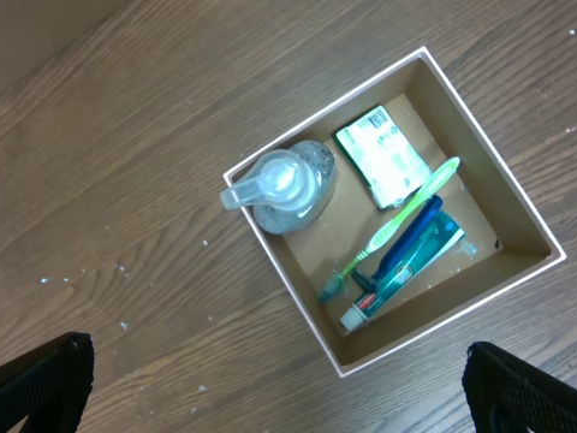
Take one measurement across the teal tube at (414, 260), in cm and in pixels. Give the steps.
Actual size ≈ 14.7 cm
Edge pixels: (346, 329), (454, 221)
Size in the image = √((454 − 346)² + (329 − 221)²) = 153 px
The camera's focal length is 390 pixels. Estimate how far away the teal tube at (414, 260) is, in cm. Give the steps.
Distance from the camera = focal length × actual size / size in the image = 390 × 14.7 / 153 = 37.5 cm
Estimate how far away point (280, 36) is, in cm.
42.0
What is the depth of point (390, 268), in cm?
37.4
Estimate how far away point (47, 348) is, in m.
0.08
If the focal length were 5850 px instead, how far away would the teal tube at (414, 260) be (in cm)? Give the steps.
Distance from the camera = focal length × actual size / size in the image = 5850 × 14.7 / 153 = 562.1 cm
